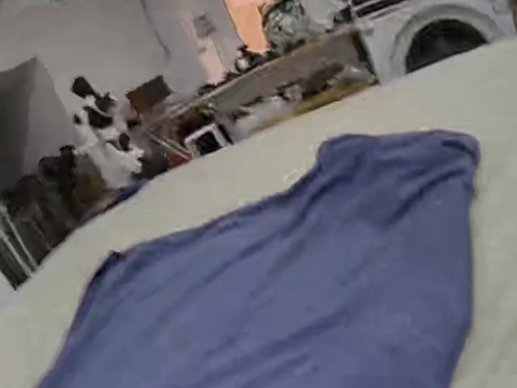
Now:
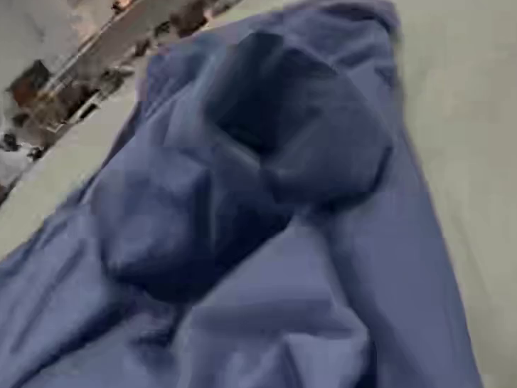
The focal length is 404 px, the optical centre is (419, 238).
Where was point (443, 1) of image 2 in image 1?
[508, 139]
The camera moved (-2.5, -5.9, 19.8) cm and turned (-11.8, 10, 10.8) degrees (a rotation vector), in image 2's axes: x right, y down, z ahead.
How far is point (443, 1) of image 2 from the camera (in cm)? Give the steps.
Same point in image 1: (508, 139)
Lens distortion: too large to triangulate
Depth ≈ 26.2 cm
